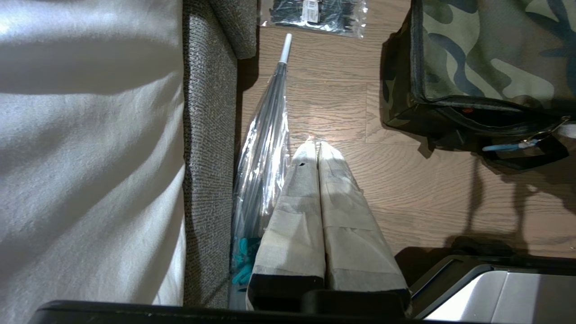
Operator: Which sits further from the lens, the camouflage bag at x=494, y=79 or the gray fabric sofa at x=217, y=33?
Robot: The camouflage bag
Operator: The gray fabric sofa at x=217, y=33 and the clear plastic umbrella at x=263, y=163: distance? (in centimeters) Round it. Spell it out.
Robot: Twenty-seven centimetres
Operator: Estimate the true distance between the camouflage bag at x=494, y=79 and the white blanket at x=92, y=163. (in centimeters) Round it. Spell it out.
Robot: Fifty-three centimetres
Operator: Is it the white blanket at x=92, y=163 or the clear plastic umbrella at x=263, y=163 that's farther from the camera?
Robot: The clear plastic umbrella
